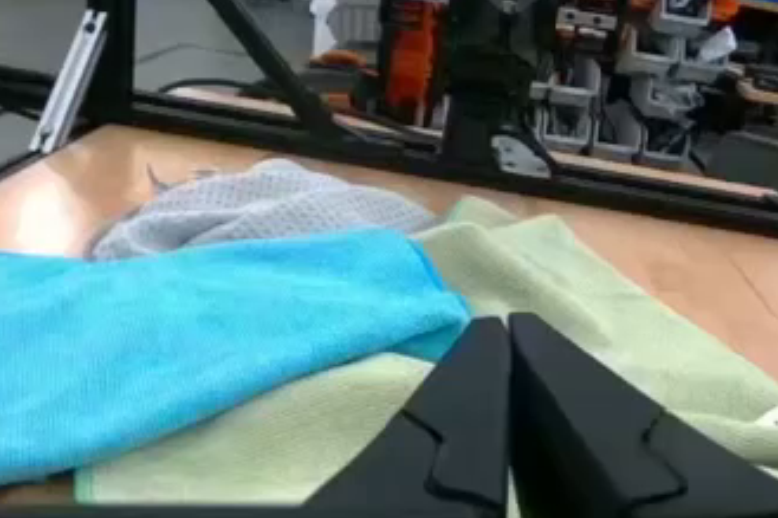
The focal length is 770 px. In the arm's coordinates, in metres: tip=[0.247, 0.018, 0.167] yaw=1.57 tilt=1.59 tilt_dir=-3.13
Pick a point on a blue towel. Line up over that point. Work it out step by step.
Blue towel: at (5, 365)
Spot straight below the gripper: below the picture
Gap right in the picture ≈ -0.176 m
Gap up in the picture ≈ 0.198 m
Picture right, in the arm's axes = (cos(yaw), sin(yaw)) = (cos(1.57), sin(1.57)) = (0.001, 1.000)
Picture up, in the arm's axes = (-sin(yaw), cos(yaw)) = (-1.000, 0.001)
Move = gap right × picture right + gap up × picture up = -0.176 × (0.001, 1.000) + 0.198 × (-1.000, 0.001) = (-0.198, -0.176) m
Target = tip + move = (0.247, 0.018) + (-0.198, -0.176) = (0.049, -0.158) m
Length of the move = √((-0.198)² + (-0.176)²) = 0.265 m
Already lined up (within 0.02 m)? 0.265 ≥ 0.02, so no
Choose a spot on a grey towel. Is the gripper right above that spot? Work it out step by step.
Grey towel: at (277, 199)
Spot straight below the gripper: below the picture
Gap right in the picture ≈ -0.098 m
Gap up in the picture ≈ 0.416 m
Picture right, in the arm's axes = (cos(yaw), sin(yaw)) = (cos(1.57), sin(1.57)) = (0.001, 1.000)
Picture up, in the arm's axes = (-sin(yaw), cos(yaw)) = (-1.000, 0.001)
Move = gap right × picture right + gap up × picture up = -0.098 × (0.001, 1.000) + 0.416 × (-1.000, 0.001) = (-0.416, -0.098) m
Target = tip + move = (0.247, 0.018) + (-0.416, -0.098) = (-0.169, -0.080) m
Length of the move = √((-0.416)² + (-0.098)²) = 0.427 m
Lined up (within 0.02 m)? 0.427 ≥ 0.02, so no
